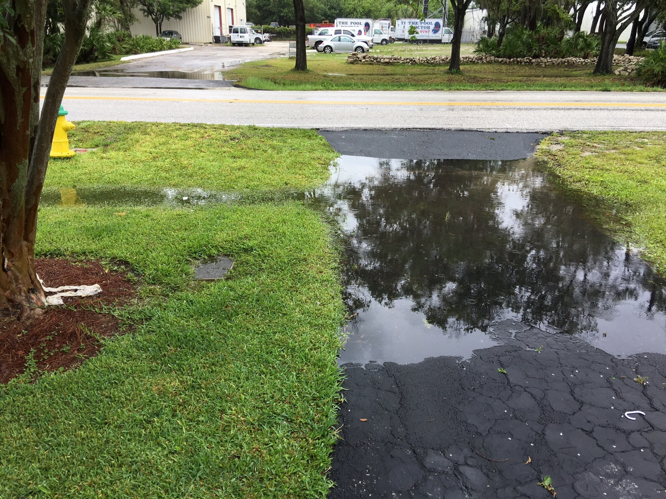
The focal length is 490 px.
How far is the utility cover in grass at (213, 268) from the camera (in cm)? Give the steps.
Edges: (193, 277), (233, 263)
Actual size: about 39.5 cm
Size in the image = sqrt((233 - 193)^2 + (277 - 263)^2) = 42 px
Distance = focal length * actual size / size in the image = 490 * 39.5 / 42 = 460.8 cm
